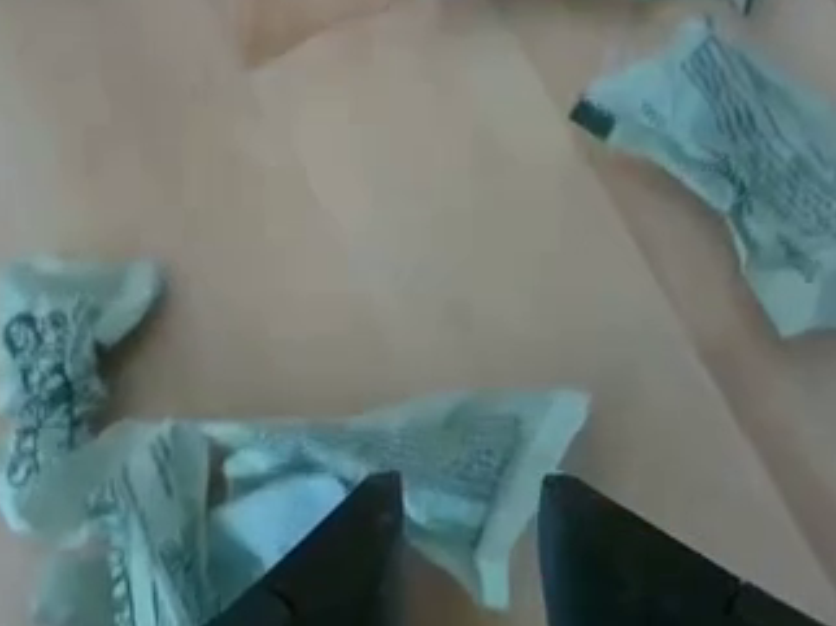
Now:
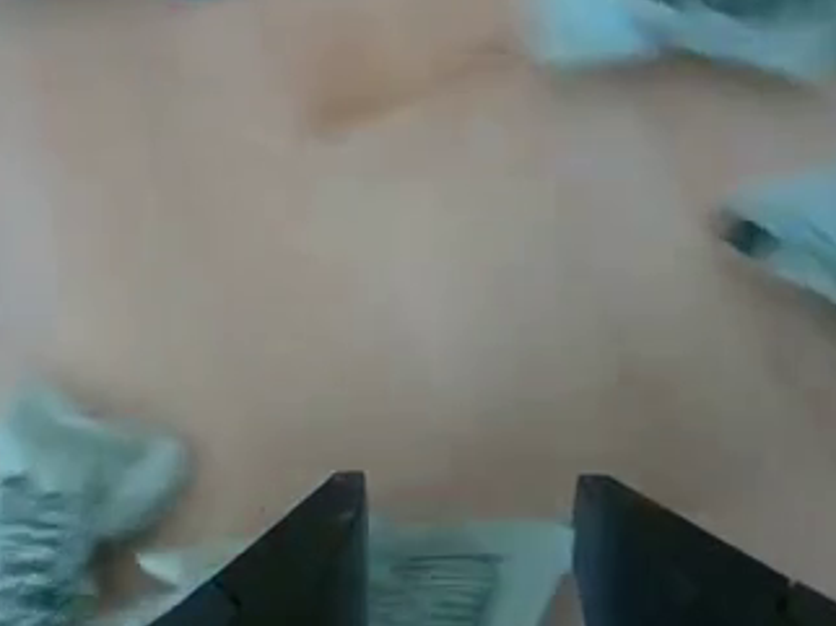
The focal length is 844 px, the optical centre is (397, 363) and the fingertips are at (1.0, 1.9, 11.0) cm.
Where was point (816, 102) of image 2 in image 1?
[649, 12]
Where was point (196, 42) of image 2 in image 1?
out of view
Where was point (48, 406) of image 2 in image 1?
[39, 261]
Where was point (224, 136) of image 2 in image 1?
[172, 64]
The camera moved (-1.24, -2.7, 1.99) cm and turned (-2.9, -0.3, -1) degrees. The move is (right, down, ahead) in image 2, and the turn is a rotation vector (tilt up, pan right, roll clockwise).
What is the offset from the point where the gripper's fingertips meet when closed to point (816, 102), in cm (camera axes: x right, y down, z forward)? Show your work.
In image 1: (649, 12)
Lens distortion: small
Corrected for the turn = (649, 12) rotated by (2.9, 0.3, 1) degrees = (666, -35)
Shift in x = 666 − 816 = -150 px
Pixels from centre = 666 − 397 = 269 px
Depth = (focal length × move right − pixels from centre × move ahead) / shift = (844 × (-1.24) − 269 × 1.99) / (-150) = (-1046.56 − 535.31) / (-150) = -1581.87 / (-150) = 10.5 cm
Right of the camera = (x − centre x) × depth / focal length = (816 − 397) × 10.5 / 844 = 5.2 cm
Down from the camera = (y − centre y) × depth / focal length = (102 − 363) × 10.5 / 844 = -3.2 cm
Offset = (right, down, depth) − fingertips = (5.2, -3.2, 10.5) − (1.0, 1.9, 11.0) = (4.2, -5.1, -0.5) cm
Between the fingers? no
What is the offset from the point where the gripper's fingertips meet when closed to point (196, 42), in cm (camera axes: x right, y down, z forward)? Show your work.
In image 1: out of view, so can't triangulate
Depth by eye ≈ 12.9 cm
Right of the camera = (x − centre x) × depth / focal length = (196 − 397) × 12.9 / 844 = -3.1 cm
Down from the camera = (y − centre y) × depth / focal length = (42 − 363) × 12.9 / 844 = -4.9 cm
Offset = (right, down, depth) − fingertips = (-3.1, -4.9, 12.9) − (1.0, 1.9, 11.0) = (-4.1, -6.8, 1.9) cm
Between the fingers? no
